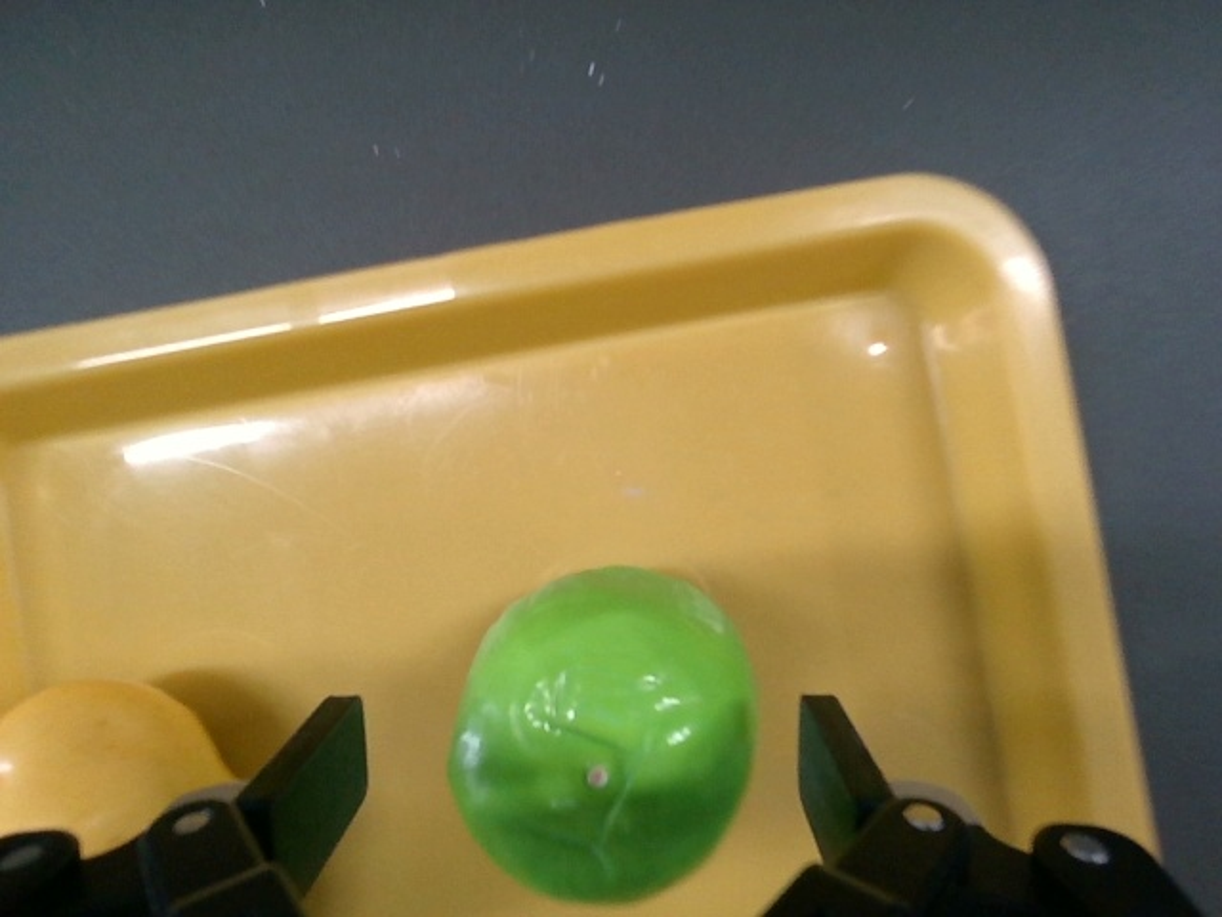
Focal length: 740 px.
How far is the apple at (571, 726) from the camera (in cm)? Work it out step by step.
Physical size ≈ 6.3 cm
Endpoints: (463, 699), (750, 771)
Apparent size = √((750 − 463)² + (771 − 699)²) = 296 px
Depth = focal length × physical size / apparent size = 740 × 6.3 / 296 = 15.8 cm
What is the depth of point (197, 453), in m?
0.21
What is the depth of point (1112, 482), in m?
0.21
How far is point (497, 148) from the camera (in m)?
0.21
